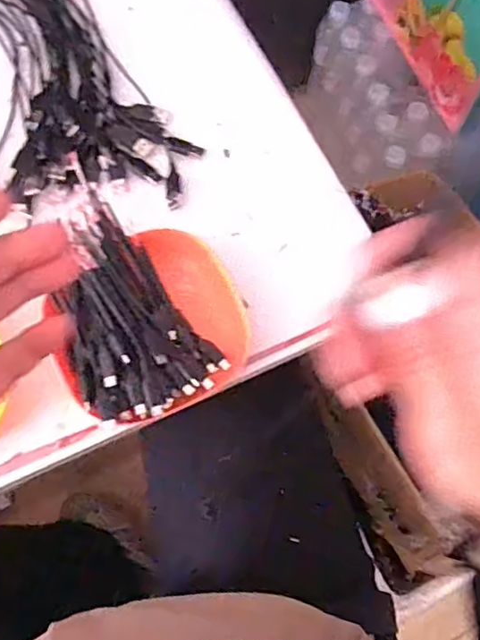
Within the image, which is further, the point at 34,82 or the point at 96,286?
the point at 34,82

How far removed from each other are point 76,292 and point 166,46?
0.931ft

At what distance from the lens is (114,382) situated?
0.417 metres

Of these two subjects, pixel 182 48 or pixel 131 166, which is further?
pixel 182 48

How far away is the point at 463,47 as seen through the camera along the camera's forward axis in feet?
2.569

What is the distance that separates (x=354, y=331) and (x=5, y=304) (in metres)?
0.138

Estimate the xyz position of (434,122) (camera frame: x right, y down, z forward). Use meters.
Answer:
(0.300, -0.304, 0.892)

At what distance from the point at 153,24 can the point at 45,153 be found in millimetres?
184

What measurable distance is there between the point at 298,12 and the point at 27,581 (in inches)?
35.18

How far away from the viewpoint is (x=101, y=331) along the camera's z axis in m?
0.426

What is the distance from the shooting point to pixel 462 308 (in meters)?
0.188

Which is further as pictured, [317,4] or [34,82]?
[317,4]

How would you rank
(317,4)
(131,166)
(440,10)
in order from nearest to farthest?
(131,166)
(440,10)
(317,4)

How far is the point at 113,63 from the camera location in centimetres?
55.6

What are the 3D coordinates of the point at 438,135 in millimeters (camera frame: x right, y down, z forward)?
(304, -282, 886)

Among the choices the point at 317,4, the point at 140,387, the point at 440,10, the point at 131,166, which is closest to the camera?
the point at 140,387

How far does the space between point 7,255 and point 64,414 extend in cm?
23.2

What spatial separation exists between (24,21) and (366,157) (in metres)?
0.602

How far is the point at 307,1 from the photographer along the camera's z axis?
91.8 centimetres

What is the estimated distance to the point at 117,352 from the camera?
420 mm

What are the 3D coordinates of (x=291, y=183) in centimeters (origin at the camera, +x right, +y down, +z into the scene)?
(4.6, -12.0, 51.7)

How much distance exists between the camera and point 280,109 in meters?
0.547

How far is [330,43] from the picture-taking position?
0.962 m
